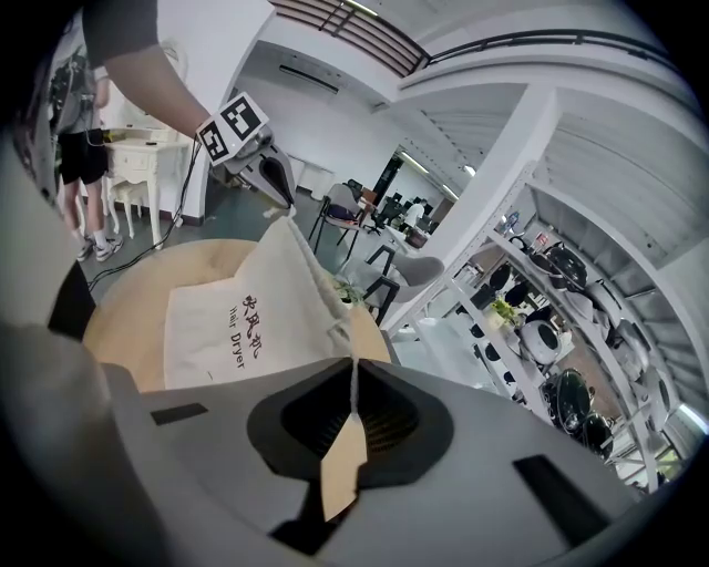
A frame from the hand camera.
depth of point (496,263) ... 1.254 m
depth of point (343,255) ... 2.301 m
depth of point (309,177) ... 3.500 m
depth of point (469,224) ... 0.911 m
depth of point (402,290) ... 0.874 m
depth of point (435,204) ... 5.468 m
